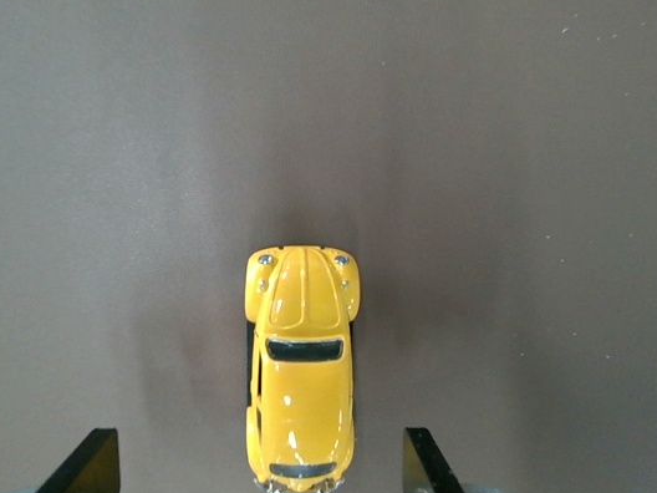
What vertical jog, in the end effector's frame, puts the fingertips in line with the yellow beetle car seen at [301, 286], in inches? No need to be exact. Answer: up: 2
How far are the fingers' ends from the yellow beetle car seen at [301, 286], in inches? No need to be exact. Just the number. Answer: 2
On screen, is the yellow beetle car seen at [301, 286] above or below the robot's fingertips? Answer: above
